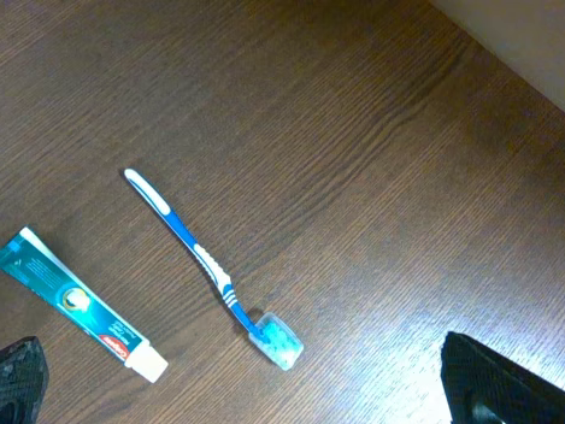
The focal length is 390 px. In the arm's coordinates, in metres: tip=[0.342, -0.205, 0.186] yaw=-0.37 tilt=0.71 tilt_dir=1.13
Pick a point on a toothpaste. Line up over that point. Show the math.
Toothpaste: at (25, 259)
Where the gripper would land: (217, 337)
Error right in the picture ≈ -0.138 m
Error up in the picture ≈ 0.052 m
Picture right, in the arm's axes = (cos(yaw), sin(yaw)) = (cos(-0.37), sin(-0.37)) = (0.932, -0.362)
Picture up, in the arm's axes = (-sin(yaw), cos(yaw)) = (0.362, 0.932)
Move = error right × picture right + error up × picture up = -0.138 × (0.932, -0.362) + 0.052 × (0.362, 0.932) = (-0.110, 0.098) m
Target = tip + move = (0.342, -0.205) + (-0.110, 0.098) = (0.232, -0.107) m
Length of the move = √((-0.110)² + 0.098²) = 0.147 m
Lined up before the move (within 0.02 m)? 0.147 ≥ 0.02, so no
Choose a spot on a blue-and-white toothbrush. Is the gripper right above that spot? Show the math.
Blue-and-white toothbrush: at (272, 336)
Where the gripper would land: (217, 337)
Error right in the picture ≈ 0.038 m
Error up in the picture ≈ 0.001 m
Picture right, in the arm's axes = (cos(yaw), sin(yaw)) = (cos(-0.37), sin(-0.37)) = (0.932, -0.362)
Picture up, in the arm's axes = (-sin(yaw), cos(yaw)) = (0.362, 0.932)
Move = error right × picture right + error up × picture up = 0.038 × (0.932, -0.362) + 0.001 × (0.362, 0.932) = (0.036, -0.013) m
Target = tip + move = (0.342, -0.205) + (0.036, -0.013) = (0.378, -0.218) m
Length of the move = √(0.036² + (-0.013)²) = 0.038 m
Lined up (within 0.02 m)? 0.038 ≥ 0.02, so no
